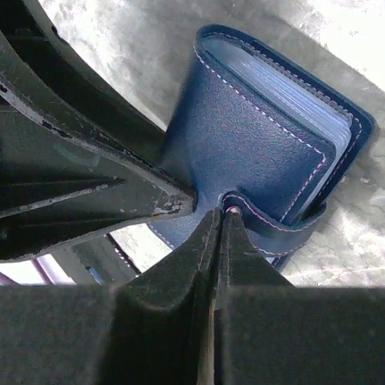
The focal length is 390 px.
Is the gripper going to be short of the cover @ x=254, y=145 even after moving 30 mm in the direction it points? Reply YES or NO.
NO
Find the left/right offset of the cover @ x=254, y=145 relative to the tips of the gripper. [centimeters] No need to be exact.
Compared with the fingertips, the cover @ x=254, y=145 sits off to the side by 1 cm to the right.
